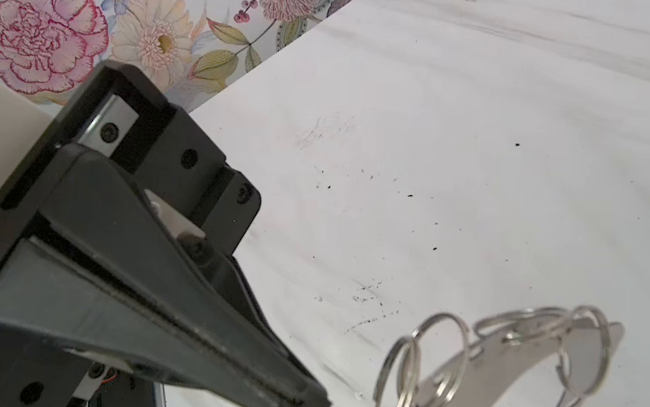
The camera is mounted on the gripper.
Query: How far away from the viewer does the surface at <419, 119> sit? Measure in centimeters. Format: JSON
Result: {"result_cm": 47.5}
Query: How far is it from the surface at <340, 331> over to the surface at <175, 336>? Measure in centimeters. Format: JSON
Result: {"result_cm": 30.5}
Query: Find the depth of the surface at <604, 262>. Measure in centimeters. Format: JSON
Result: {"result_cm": 34.0}
Query: How far away from the viewer does the surface at <148, 336> sit? Measure in centimeters. Format: JSON
Result: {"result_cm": 10.5}
Query: What's the z-distance of the surface at <340, 331> from the camera? Measure in centimeters. Format: JSON
Result: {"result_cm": 39.7}
Query: How far from the camera would you say the surface at <140, 268> is? Measure in centimeters. Format: JSON
Result: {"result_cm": 11.1}
